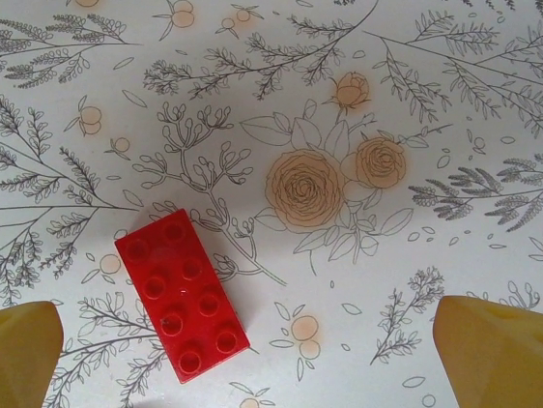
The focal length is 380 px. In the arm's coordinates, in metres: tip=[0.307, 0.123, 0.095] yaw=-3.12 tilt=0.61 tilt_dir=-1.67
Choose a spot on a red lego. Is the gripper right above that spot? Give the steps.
Red lego: pixel (193, 316)
Going straight down, the gripper lands at: (232, 282)
Error right in the image ≈ -0.017 m
Error up in the image ≈ -0.011 m
Image right, in the arm's axes = (cos(yaw), sin(yaw)) = (cos(-3.12), sin(-3.12)) = (-1.000, -0.022)
Image up, in the arm's axes = (-sin(yaw), cos(yaw)) = (0.022, -1.000)
Move = error right × image right + error up × image up = -0.017 × (-1.000, -0.022) + (-0.011) × (0.022, -1.000) = (0.017, 0.011) m
New position = tip + move = (0.307, 0.123) + (0.017, 0.011) = (0.324, 0.134) m
Length of the move = √(0.017² + 0.011²) = 0.02025 m
Lined up (within 0.02 m)? 0.02025 ≥ 0.02, so no
